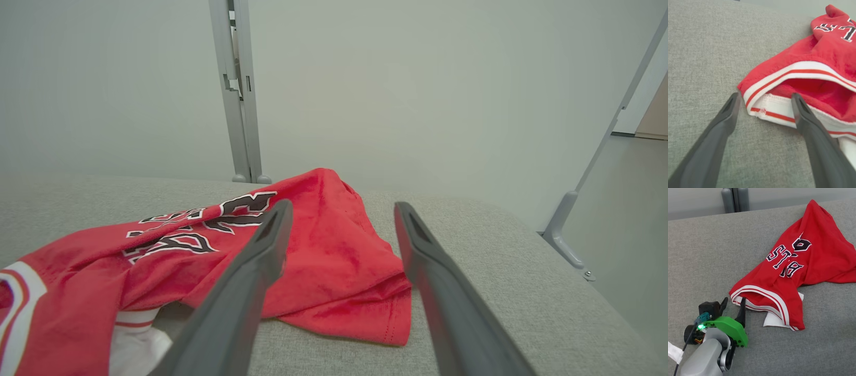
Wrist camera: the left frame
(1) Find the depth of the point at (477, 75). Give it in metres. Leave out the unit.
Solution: 0.617
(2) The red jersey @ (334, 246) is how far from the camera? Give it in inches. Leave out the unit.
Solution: 10.4
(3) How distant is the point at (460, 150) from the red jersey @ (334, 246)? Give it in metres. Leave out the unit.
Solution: 0.587
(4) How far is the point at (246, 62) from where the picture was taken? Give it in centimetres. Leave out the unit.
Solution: 60.1
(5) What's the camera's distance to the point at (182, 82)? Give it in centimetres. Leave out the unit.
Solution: 62.0
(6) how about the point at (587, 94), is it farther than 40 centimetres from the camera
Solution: yes
